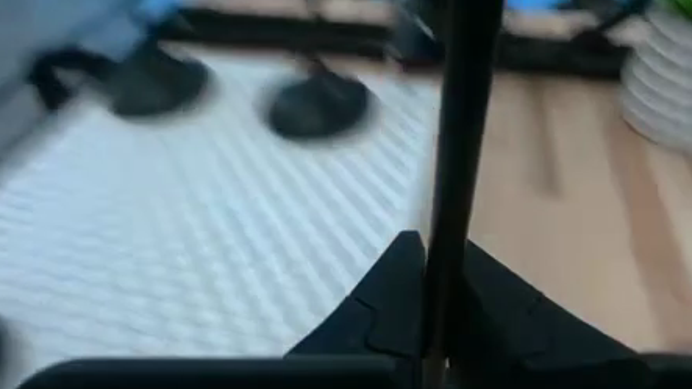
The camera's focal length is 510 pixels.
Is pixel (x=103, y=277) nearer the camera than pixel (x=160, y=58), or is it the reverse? pixel (x=103, y=277)
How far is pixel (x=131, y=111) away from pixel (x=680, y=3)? 49.1 centimeters
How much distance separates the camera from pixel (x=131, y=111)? 33.4 centimeters
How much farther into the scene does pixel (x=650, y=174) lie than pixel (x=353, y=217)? 21.8 centimeters
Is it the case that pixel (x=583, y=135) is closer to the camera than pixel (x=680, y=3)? nope
